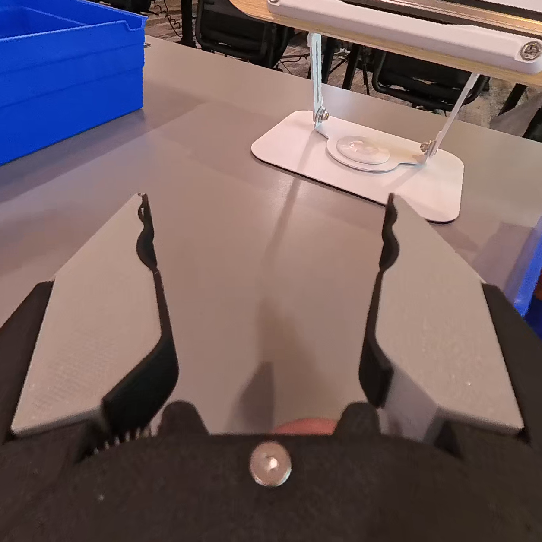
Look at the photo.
1. Which is farther away in this picture, the spot at (356, 130) or the spot at (107, 136)?
spot at (356, 130)
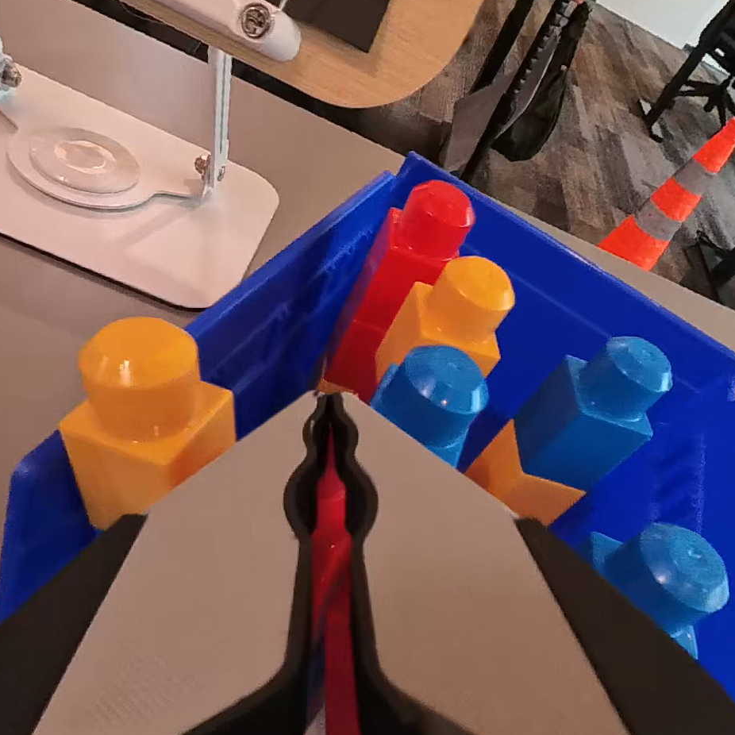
2. Which is farther away in this picture, the white stand at (65, 175) or the orange cone at (675, 200)?
orange cone
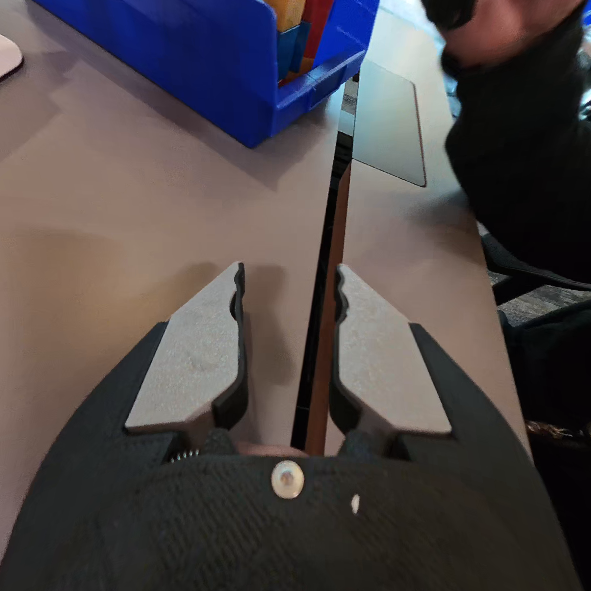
3. Which is farther away in this picture, the blue bin at (211, 71) or the grey table at (124, 211)?
blue bin
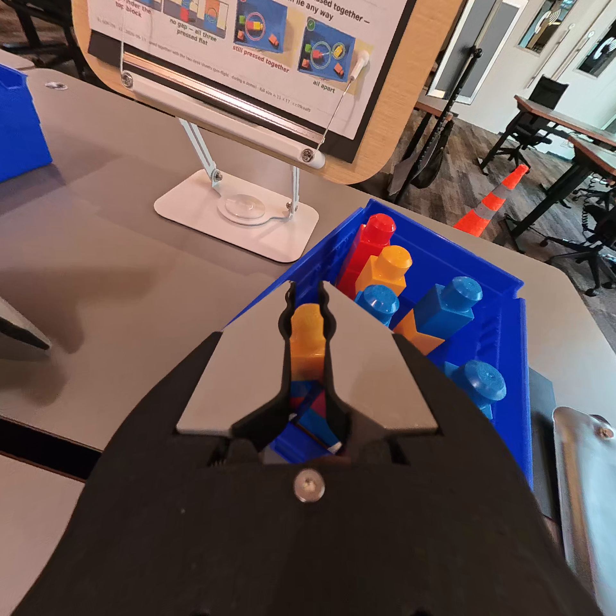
4. Which is farther away in this picture, the orange mega block at (306, 336) or the white stand at (240, 216)?
white stand
